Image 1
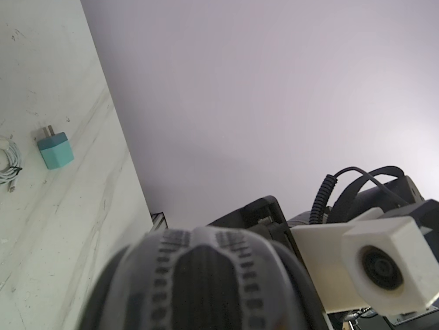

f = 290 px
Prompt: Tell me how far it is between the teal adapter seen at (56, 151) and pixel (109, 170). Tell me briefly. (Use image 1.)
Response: Approximately 18.9 cm.

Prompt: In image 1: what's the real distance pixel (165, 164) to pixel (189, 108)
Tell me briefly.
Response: Roughly 16.4 cm in a straight line.

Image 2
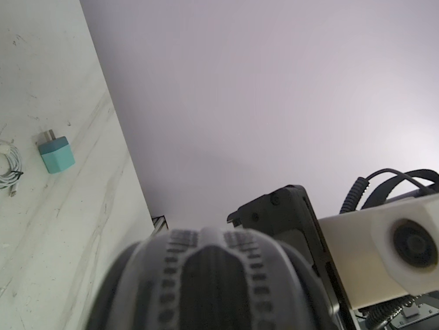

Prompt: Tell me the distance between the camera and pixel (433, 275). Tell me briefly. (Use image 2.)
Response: Maybe 12.7 cm.

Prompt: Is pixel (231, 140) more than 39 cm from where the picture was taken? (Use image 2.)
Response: Yes.

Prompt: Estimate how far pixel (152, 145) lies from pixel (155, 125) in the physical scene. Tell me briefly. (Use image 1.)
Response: About 5.2 cm apart.

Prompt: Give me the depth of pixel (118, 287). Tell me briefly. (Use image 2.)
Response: 7.1 cm or so.

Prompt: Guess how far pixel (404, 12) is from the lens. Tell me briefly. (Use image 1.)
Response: Depth: 65.6 cm.

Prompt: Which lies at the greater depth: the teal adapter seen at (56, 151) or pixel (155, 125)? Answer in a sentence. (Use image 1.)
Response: That would be pixel (155, 125).

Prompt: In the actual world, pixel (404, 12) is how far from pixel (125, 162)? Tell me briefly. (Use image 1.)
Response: About 72.1 cm apart.

